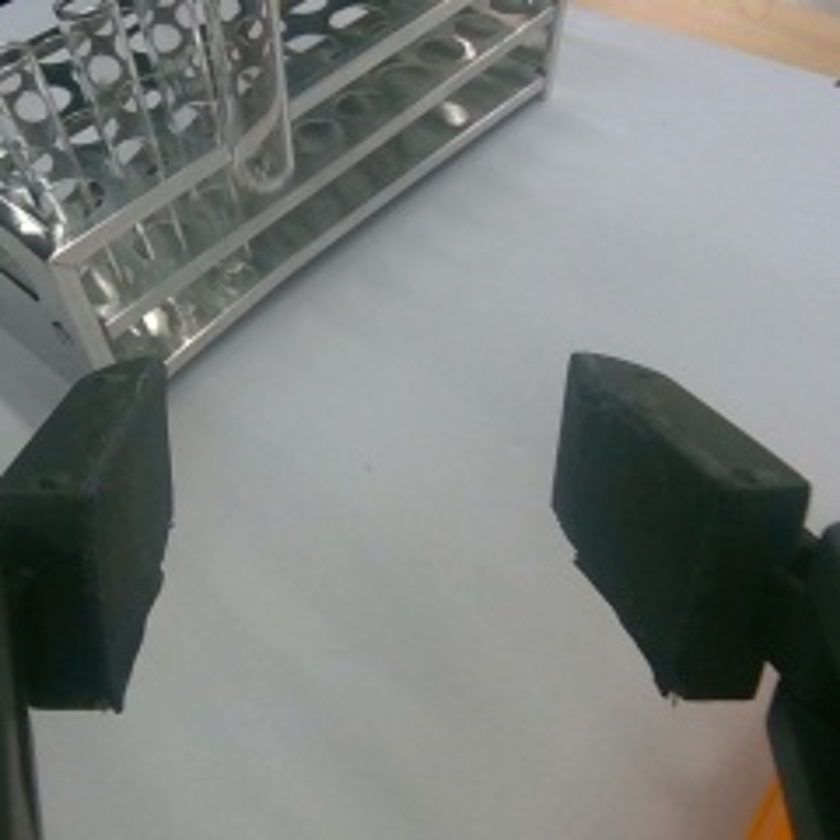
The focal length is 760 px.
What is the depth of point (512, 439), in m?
0.232
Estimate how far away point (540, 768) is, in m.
0.177
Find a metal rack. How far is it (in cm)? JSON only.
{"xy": [411, 71], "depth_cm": 27.7}
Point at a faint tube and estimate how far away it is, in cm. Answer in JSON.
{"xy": [253, 54], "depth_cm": 21.6}
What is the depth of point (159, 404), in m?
0.100
